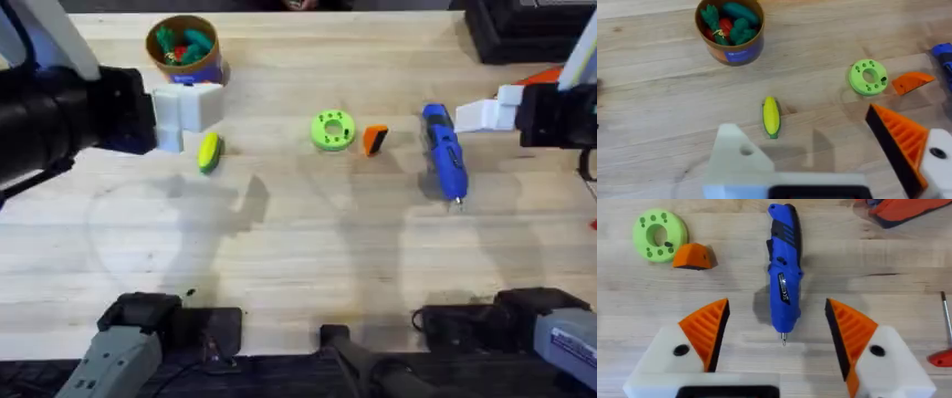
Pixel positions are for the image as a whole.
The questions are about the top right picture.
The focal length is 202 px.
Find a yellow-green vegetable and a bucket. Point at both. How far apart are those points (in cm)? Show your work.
Yellow-green vegetable: pixel (770, 115), depth ≈ 42.0 cm
Bucket: pixel (730, 30), depth ≈ 43.1 cm
Offset across the image ≈ 20.0 cm
Depth offset = 43.1 − 42.0 = 1.1 cm
Total distance = √(offset across the image² + depth offset²) = √(20.0² + 1.1²) = 20.0 cm
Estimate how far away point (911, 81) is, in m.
0.436
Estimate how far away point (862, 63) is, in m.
0.478
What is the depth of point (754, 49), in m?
0.430
